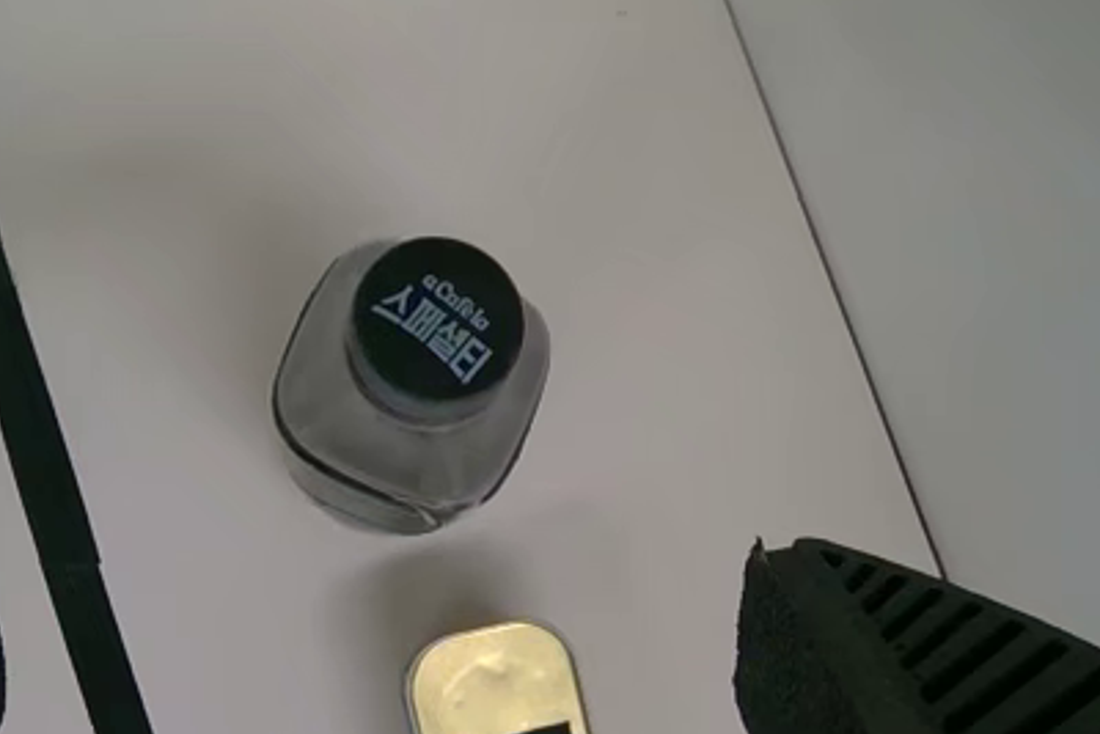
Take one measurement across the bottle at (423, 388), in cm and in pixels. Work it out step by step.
True size ≈ 6.3 cm
Endpoints: (291, 335), (526, 429)
Size in pixels = √((526 - 291)² + (429 - 335)²) = 253 px
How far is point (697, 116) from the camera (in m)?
0.43
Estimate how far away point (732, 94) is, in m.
0.44
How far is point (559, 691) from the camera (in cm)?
35.0
